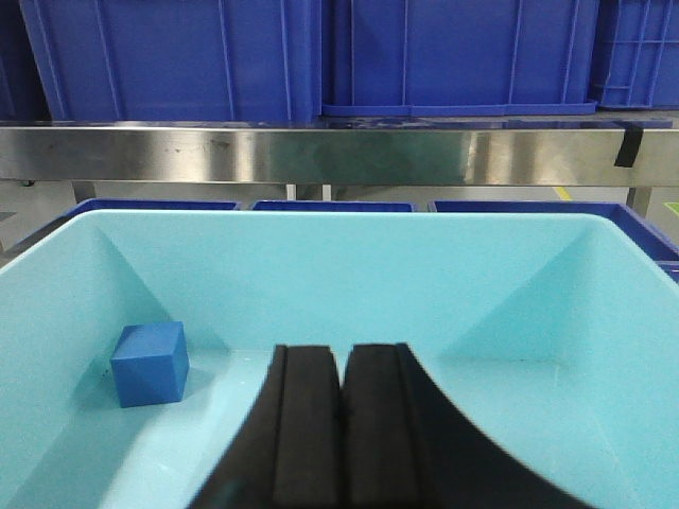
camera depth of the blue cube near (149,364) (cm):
30.2
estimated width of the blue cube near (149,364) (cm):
4.6
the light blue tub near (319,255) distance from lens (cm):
33.1
